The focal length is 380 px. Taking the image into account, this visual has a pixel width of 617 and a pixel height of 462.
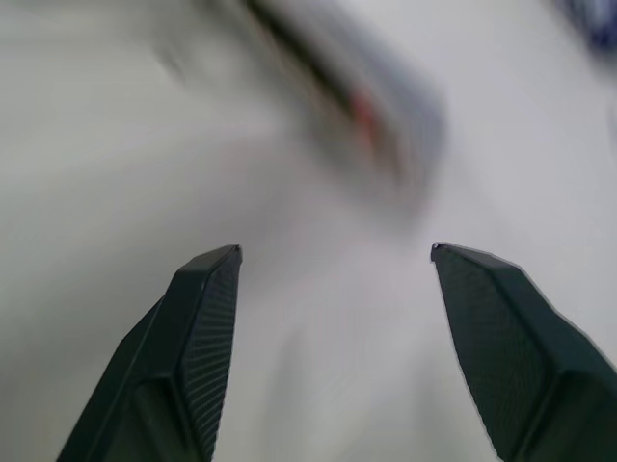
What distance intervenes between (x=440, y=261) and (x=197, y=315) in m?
0.065

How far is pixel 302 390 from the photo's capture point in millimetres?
140

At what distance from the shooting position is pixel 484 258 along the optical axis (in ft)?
0.272

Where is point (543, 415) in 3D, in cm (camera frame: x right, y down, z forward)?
(3.8, 3.0, 6.0)

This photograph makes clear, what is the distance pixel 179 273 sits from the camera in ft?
0.247

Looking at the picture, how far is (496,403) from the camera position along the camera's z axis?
7.0cm

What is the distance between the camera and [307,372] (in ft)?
0.471

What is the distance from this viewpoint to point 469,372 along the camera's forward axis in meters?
0.081

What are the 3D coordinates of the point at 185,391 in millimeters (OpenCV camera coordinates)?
(-19, 26, 61)

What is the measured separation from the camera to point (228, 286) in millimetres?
88

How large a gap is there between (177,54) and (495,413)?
0.712 ft

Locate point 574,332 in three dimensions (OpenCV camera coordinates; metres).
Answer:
(0.045, 0.017, 0.062)

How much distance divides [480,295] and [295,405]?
0.086 metres

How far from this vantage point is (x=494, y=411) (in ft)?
0.233

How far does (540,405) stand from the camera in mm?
60
